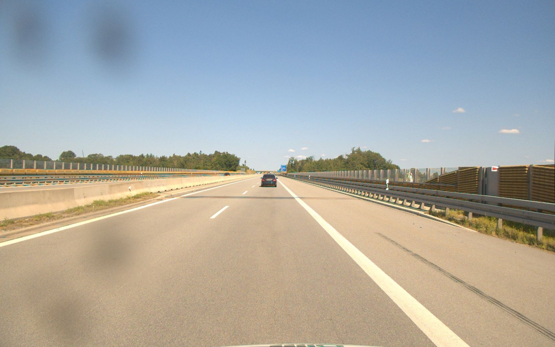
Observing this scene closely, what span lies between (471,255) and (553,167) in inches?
223

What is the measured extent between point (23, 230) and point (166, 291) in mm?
7944

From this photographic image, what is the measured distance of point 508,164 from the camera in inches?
602

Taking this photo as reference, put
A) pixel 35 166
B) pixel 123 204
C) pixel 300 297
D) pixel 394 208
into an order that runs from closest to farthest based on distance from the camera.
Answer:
pixel 300 297 → pixel 394 208 → pixel 123 204 → pixel 35 166

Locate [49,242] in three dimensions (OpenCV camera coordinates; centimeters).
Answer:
(-513, 151, 1029)

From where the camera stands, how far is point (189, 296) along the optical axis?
5.79m

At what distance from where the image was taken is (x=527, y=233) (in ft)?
41.5

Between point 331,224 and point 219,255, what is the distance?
6.11 meters

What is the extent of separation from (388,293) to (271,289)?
1.53 meters

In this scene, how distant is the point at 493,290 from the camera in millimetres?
6274

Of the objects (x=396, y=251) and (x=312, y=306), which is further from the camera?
(x=396, y=251)

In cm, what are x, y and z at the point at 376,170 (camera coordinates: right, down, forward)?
(716, -4, 3525)

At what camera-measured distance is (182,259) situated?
8165 millimetres

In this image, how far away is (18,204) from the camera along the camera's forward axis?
13781 millimetres

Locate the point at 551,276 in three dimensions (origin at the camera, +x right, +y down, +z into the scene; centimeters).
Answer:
(419, 156, 726)

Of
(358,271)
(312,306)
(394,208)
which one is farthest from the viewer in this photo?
(394,208)

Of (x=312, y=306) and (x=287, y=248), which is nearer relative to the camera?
(x=312, y=306)

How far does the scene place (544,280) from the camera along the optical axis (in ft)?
22.7

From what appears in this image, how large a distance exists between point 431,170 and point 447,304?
1858 cm

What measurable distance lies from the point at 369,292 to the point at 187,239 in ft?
19.3

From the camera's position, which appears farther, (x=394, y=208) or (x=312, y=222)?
(x=394, y=208)

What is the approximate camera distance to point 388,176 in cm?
3120

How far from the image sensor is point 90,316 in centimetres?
498
